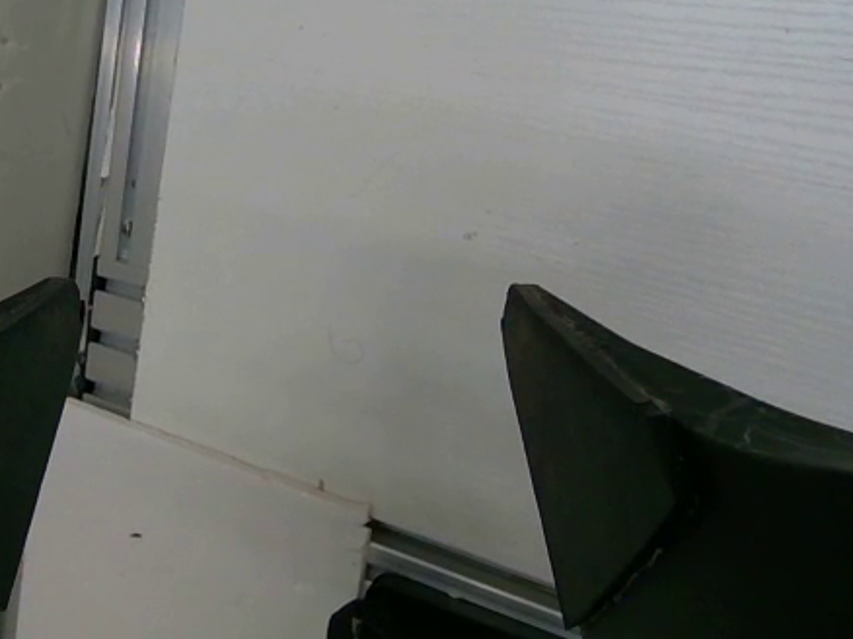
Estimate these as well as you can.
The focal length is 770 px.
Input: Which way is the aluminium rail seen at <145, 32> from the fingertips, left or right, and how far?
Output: left by 86 mm
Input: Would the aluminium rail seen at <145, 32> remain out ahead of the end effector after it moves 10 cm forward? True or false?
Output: true
